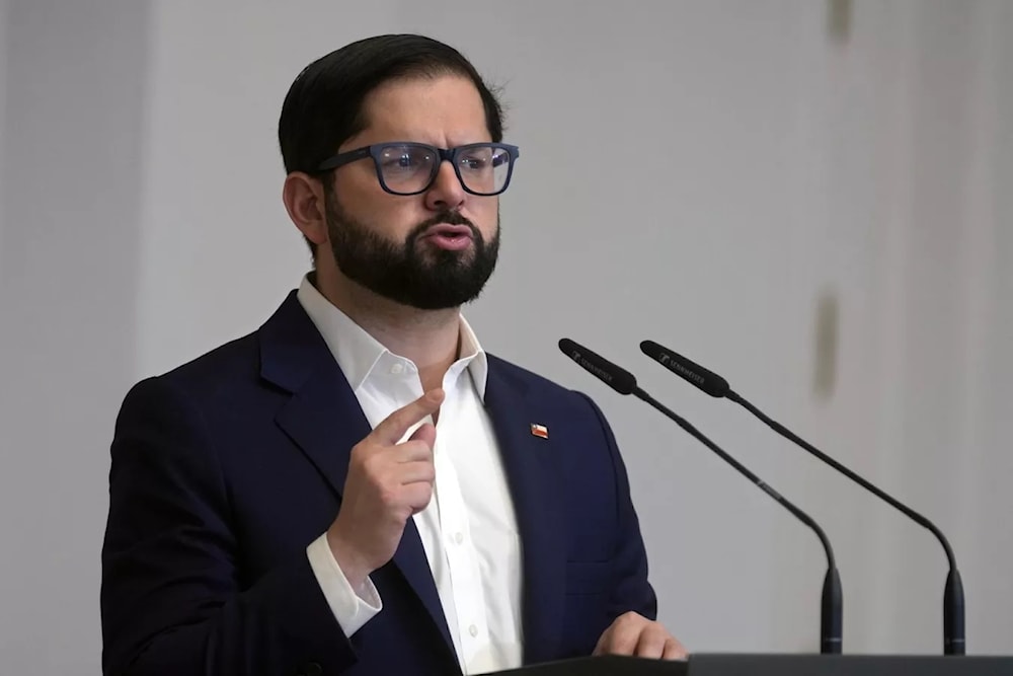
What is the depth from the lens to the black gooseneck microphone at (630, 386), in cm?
512.1
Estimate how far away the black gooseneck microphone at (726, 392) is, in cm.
514.3
